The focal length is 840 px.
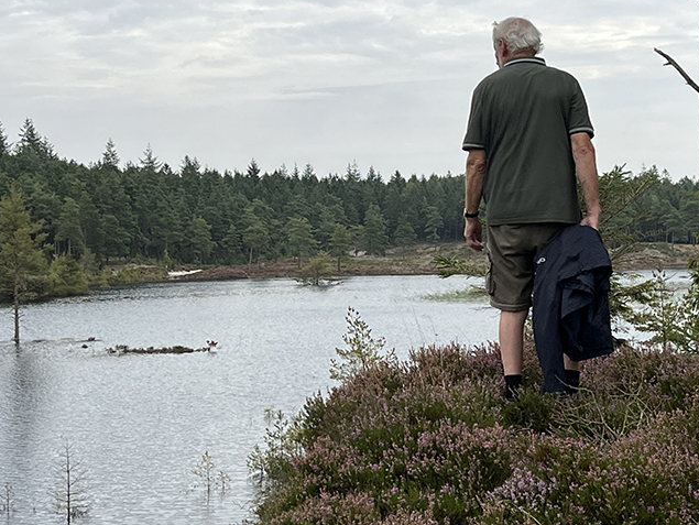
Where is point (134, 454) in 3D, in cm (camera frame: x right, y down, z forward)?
(-516, 461, 2022)

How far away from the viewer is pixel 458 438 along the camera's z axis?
4.22 meters

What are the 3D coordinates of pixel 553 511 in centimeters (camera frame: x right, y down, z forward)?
(84, 103, 345)

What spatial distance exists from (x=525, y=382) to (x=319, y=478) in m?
1.72

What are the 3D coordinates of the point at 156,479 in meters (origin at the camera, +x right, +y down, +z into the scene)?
(-4.12, 4.64, 17.96)

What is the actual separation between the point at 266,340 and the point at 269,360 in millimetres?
5566

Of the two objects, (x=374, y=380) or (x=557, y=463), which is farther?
(x=374, y=380)

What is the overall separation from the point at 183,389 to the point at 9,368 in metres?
9.86

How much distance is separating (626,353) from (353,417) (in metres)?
1.99

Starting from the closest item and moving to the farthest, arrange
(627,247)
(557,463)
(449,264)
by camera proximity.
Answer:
(557,463) < (449,264) < (627,247)

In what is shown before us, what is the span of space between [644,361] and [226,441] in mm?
16192

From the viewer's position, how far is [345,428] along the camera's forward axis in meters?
4.95

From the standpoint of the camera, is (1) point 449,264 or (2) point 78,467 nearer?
(1) point 449,264

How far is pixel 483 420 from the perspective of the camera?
453 cm

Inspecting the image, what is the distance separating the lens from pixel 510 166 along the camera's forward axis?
16.2 ft

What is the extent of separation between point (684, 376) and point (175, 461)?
52.2ft

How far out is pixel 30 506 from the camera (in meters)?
16.7

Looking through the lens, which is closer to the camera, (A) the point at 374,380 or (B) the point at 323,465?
(B) the point at 323,465

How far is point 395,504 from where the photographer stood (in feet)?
12.7

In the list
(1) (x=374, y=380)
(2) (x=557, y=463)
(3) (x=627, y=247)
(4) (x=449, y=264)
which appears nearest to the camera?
(2) (x=557, y=463)

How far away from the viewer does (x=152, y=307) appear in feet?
181

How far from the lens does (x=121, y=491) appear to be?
17259 mm

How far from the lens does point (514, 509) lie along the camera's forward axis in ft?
11.7
